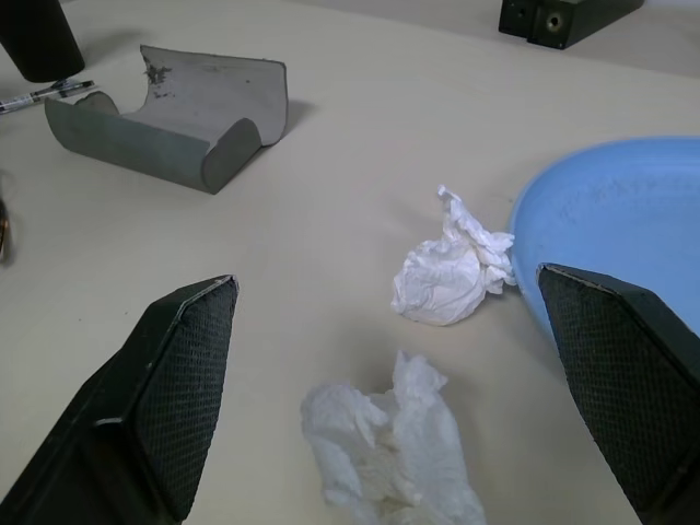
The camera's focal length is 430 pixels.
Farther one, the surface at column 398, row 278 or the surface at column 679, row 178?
the surface at column 679, row 178

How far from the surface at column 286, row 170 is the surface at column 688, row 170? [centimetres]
about 22.8 centimetres

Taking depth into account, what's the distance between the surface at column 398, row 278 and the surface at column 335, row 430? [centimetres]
about 8.4 centimetres

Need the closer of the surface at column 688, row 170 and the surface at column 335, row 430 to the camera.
the surface at column 335, row 430

